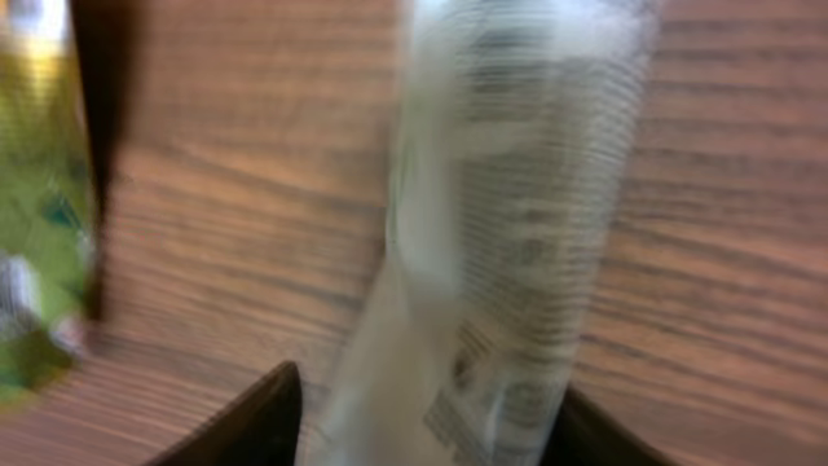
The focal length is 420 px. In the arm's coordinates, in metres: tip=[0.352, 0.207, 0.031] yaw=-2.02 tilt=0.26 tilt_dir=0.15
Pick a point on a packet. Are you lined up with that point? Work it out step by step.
Packet: pixel (524, 66)
Going straight down, the gripper lands at: (427, 322)
Offset right in the picture ≈ 0.025 m
Offset up in the picture ≈ 0.073 m
Picture right, in the arm's axes = (cos(yaw), sin(yaw)) = (cos(-2.02), sin(-2.02)) = (-0.434, -0.901)
Picture up, in the arm's axes = (-sin(yaw), cos(yaw)) = (0.901, -0.434)
Move = offset right * picture right + offset up * picture up = 0.025 * (-0.434, -0.901) + 0.073 * (0.901, -0.434) = (0.055, -0.054) m
New position = tip + move = (0.352, 0.207) + (0.055, -0.054) = (0.407, 0.153) m
Distance to move = sqrt(0.055^2 + (-0.054)^2) = 0.077 m
Lined up (within 0.02 m)? 0.077 >= 0.02, so no
